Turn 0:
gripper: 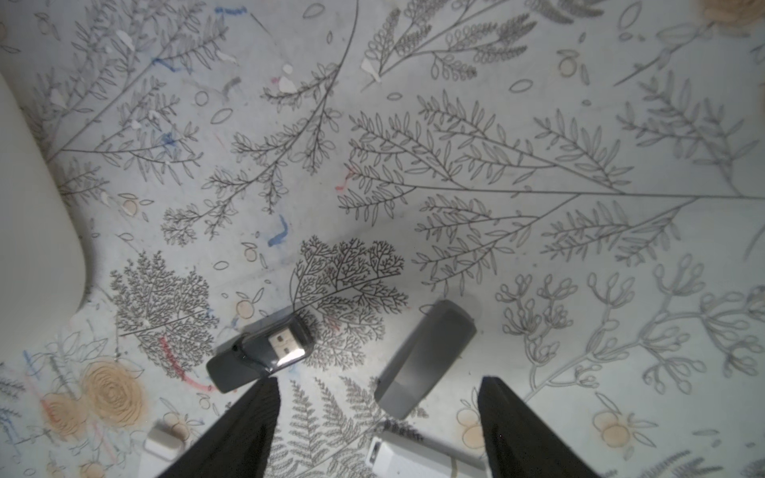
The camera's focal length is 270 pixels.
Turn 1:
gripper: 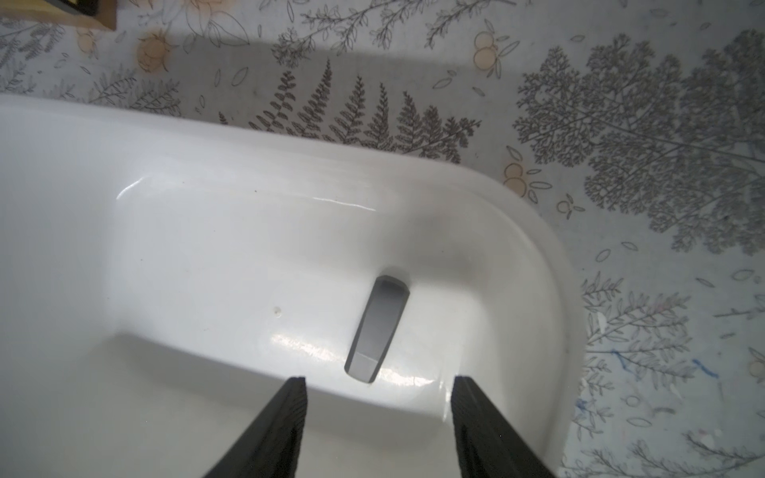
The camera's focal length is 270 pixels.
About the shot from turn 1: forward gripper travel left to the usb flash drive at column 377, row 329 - 4.6 cm.
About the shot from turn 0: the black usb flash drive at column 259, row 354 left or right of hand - Left.
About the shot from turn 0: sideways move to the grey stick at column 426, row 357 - Right: 2.0 cm.
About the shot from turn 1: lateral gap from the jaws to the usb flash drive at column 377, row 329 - Left: 0.2 cm.
